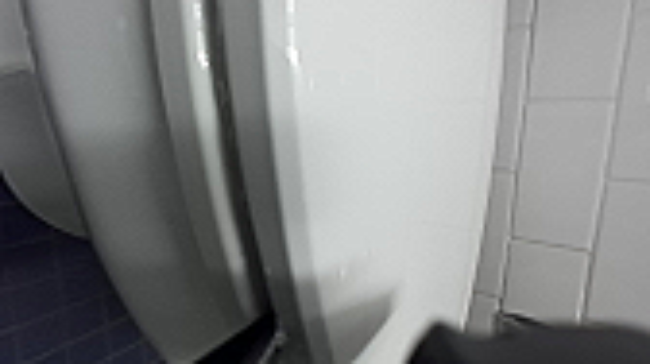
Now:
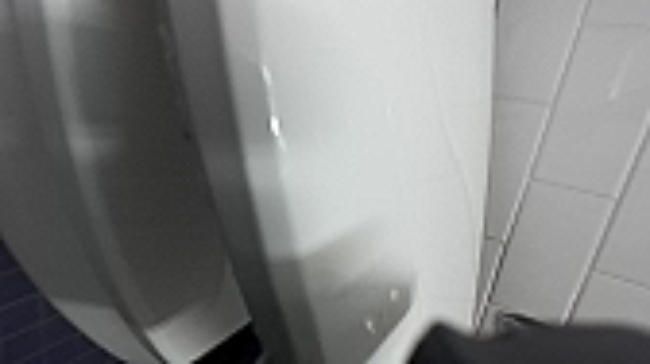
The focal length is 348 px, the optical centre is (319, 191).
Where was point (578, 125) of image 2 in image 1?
out of view
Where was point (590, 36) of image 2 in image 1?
out of view
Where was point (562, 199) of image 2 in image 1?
out of view
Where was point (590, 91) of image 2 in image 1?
out of view
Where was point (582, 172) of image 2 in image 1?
out of view
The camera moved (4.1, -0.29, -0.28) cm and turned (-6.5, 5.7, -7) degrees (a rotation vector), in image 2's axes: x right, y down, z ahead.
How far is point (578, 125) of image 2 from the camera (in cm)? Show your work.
Same point in image 1: out of view, so can't triangulate
Depth by eye ~ 38.8 cm
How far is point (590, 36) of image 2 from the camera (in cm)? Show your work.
Same point in image 1: out of view, so can't triangulate
Depth by eye ~ 36.7 cm
